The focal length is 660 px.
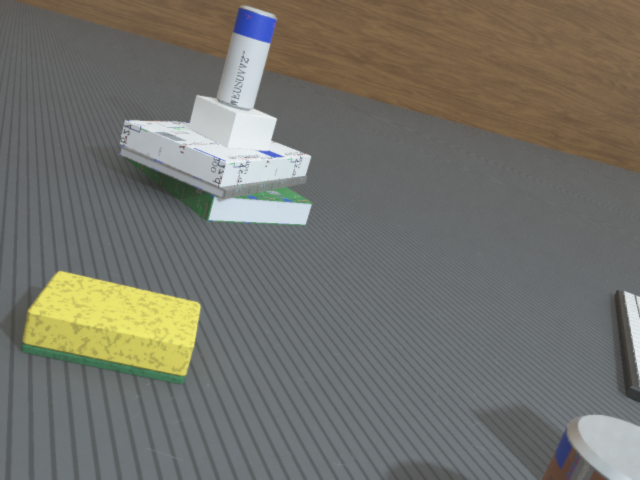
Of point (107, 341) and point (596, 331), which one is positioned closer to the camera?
point (107, 341)

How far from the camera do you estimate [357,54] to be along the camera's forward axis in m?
3.718

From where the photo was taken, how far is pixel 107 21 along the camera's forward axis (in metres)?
3.161

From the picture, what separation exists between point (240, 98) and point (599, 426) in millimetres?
679

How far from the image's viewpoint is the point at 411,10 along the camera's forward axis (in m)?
3.740

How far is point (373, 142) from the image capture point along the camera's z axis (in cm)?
202.7

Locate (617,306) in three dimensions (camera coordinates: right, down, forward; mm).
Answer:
(453, 101, 997)

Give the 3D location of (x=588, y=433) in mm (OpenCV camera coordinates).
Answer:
(135, 97, 330)

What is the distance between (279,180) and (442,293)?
0.943ft

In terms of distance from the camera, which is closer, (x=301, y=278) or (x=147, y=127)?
(x=301, y=278)

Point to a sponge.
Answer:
(112, 327)

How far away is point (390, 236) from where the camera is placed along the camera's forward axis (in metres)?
1.021

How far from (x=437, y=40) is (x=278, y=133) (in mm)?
2540

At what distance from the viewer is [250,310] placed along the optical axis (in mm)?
615

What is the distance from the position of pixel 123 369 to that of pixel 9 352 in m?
0.075

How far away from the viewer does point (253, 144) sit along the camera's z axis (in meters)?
0.921

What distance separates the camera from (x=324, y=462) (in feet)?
1.407

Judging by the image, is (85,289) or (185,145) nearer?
(85,289)
